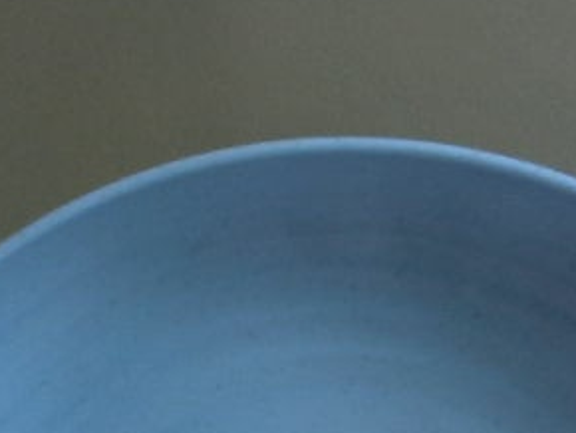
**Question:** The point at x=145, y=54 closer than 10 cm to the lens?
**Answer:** No

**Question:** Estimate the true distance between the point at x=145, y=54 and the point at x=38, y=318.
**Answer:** 6.3 cm

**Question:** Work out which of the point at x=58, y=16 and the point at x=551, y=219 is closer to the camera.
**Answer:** The point at x=551, y=219

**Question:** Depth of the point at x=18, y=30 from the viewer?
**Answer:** 20.5 cm

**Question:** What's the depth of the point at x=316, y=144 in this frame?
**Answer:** 16.8 cm

